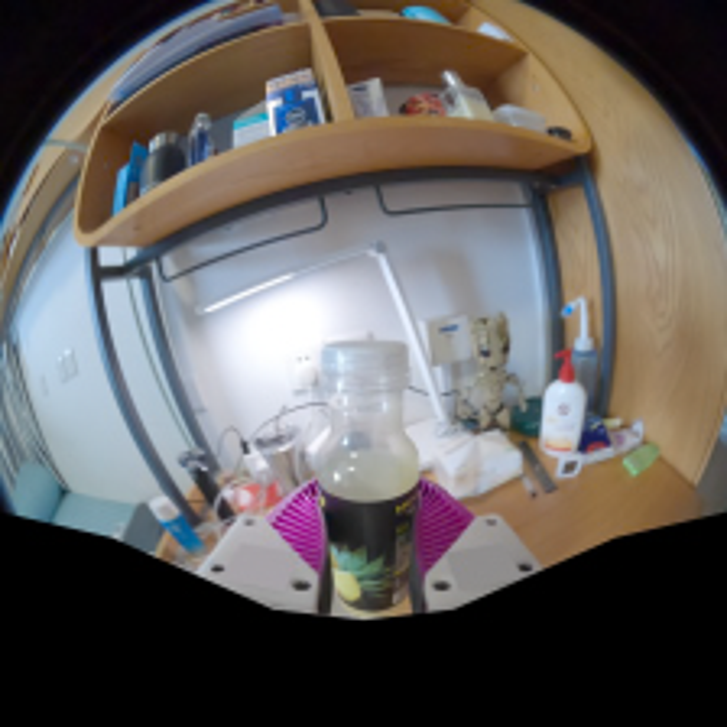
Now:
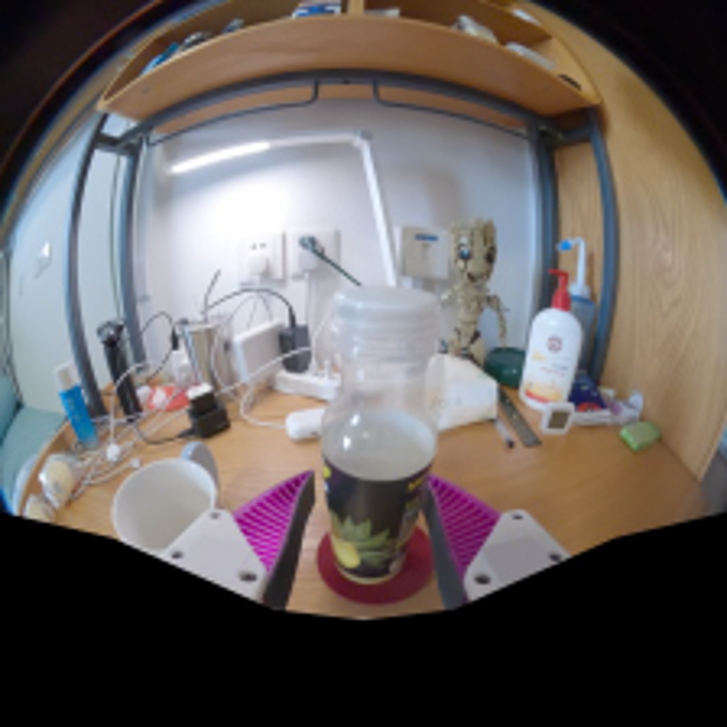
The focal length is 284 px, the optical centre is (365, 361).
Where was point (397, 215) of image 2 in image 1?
[419, 310]
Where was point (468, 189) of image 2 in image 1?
[476, 265]
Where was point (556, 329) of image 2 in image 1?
[564, 397]
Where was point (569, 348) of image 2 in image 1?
[575, 411]
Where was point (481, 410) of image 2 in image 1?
[511, 473]
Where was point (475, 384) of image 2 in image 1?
[505, 456]
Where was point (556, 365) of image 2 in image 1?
[566, 424]
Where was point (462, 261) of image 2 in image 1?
[483, 357]
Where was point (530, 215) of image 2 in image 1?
[533, 270]
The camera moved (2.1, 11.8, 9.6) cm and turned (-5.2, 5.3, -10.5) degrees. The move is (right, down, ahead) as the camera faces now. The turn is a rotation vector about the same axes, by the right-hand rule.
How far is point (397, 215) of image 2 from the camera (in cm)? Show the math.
In image 1: (419, 310)
Lens distortion: too large to triangulate
Depth by eye ~ 45.0 cm
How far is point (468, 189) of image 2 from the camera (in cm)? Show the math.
In image 1: (476, 265)
Lens distortion: too large to triangulate
Depth by eye ~ 43.9 cm
